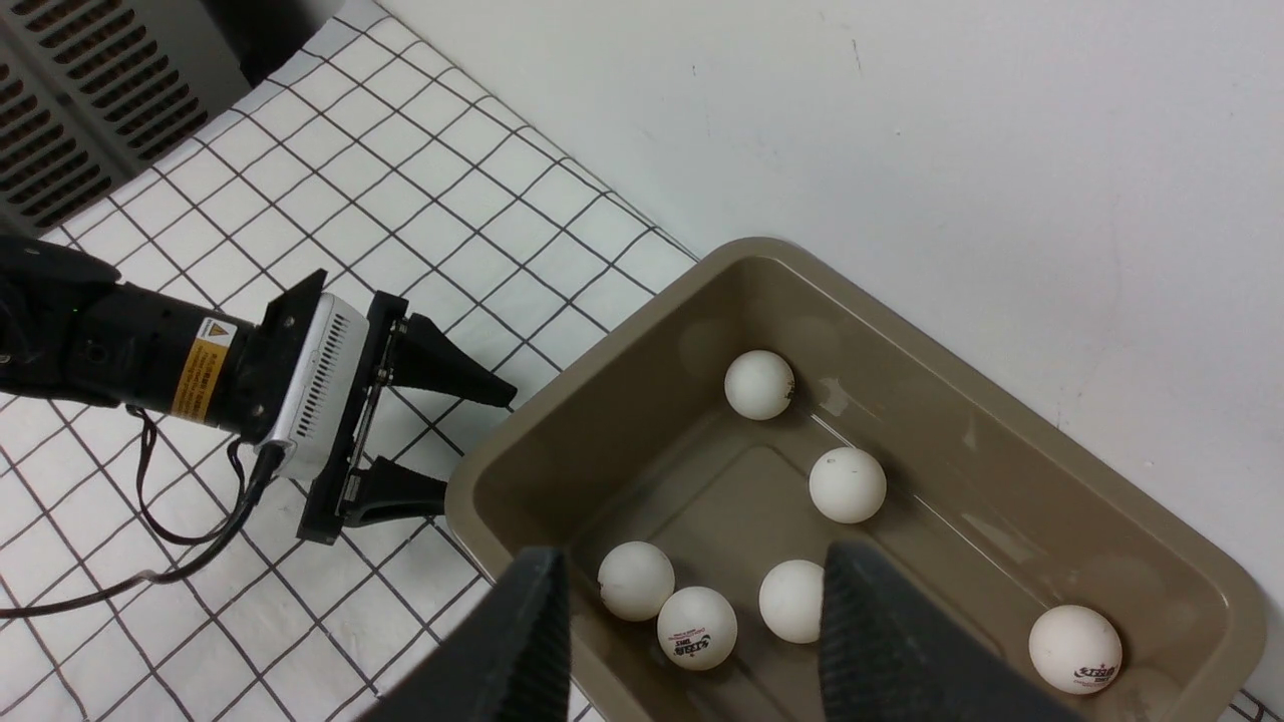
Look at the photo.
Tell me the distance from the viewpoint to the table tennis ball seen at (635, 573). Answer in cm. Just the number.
45.7
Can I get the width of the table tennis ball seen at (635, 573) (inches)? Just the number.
1.5
